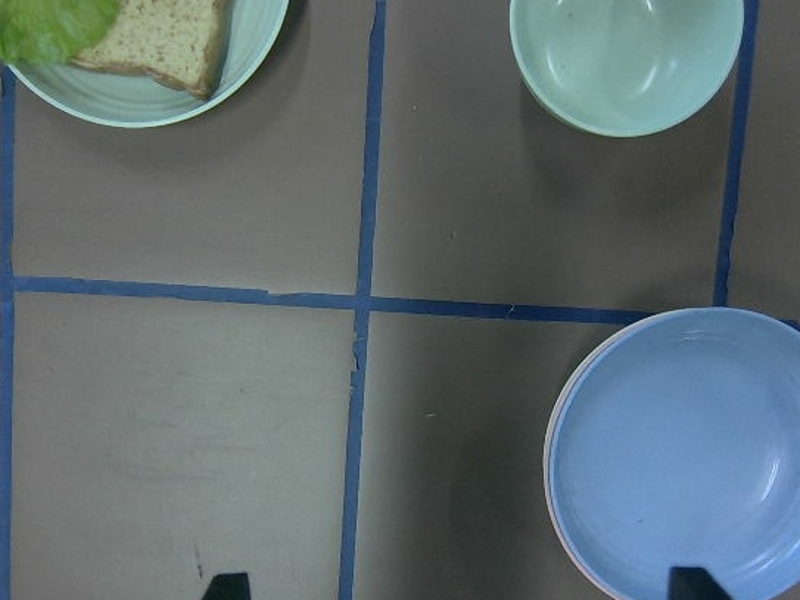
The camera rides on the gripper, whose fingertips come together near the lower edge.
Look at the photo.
Input: Fingertips to the blue plate at column 703, row 432, what's the distance?
Output: 361 mm
